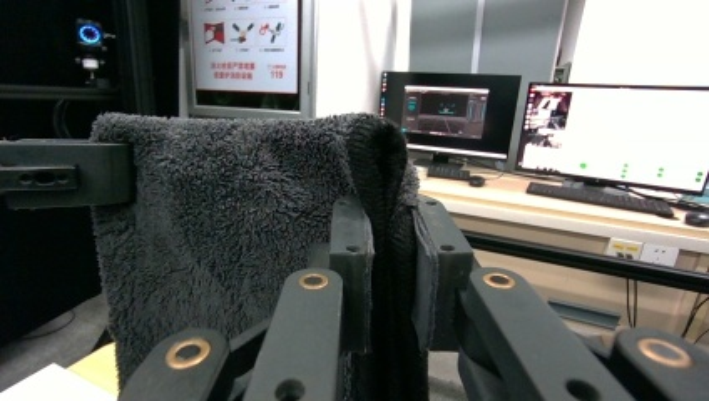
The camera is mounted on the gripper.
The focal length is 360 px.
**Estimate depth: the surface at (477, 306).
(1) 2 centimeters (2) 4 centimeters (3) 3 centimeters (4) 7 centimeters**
(4) 7 centimeters

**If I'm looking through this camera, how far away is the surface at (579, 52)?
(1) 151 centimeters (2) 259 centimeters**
(2) 259 centimeters

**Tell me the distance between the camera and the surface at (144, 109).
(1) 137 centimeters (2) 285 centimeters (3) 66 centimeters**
(1) 137 centimeters

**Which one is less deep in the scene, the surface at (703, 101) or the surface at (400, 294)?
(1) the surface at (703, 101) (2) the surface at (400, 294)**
(2) the surface at (400, 294)

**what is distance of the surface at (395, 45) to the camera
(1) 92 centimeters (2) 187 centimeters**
(2) 187 centimeters

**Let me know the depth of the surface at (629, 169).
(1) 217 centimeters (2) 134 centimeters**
(2) 134 centimeters

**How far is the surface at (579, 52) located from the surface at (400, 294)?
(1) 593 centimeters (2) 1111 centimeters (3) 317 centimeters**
(3) 317 centimeters

